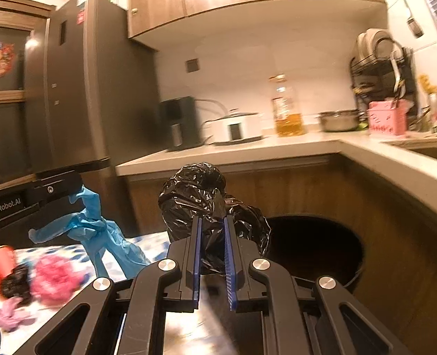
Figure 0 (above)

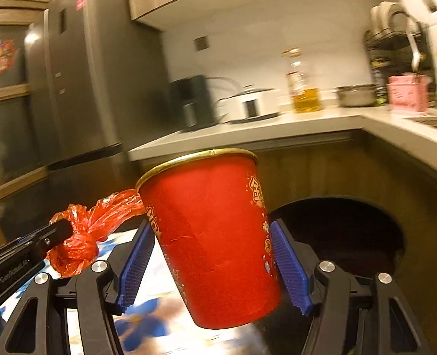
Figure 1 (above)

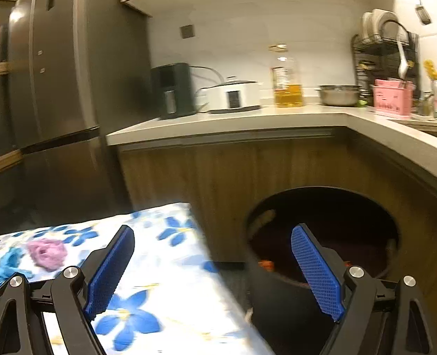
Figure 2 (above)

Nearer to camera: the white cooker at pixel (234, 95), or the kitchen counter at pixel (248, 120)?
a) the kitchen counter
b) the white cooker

a)

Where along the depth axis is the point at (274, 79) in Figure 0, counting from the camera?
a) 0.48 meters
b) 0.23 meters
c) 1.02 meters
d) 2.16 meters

c)

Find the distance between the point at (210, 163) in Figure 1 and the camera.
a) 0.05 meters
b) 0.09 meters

b)

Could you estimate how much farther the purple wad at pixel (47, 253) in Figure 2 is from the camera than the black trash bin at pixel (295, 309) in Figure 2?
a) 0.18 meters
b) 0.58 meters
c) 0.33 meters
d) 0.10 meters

d)

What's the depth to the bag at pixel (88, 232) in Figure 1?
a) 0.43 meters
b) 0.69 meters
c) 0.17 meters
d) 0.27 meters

c)

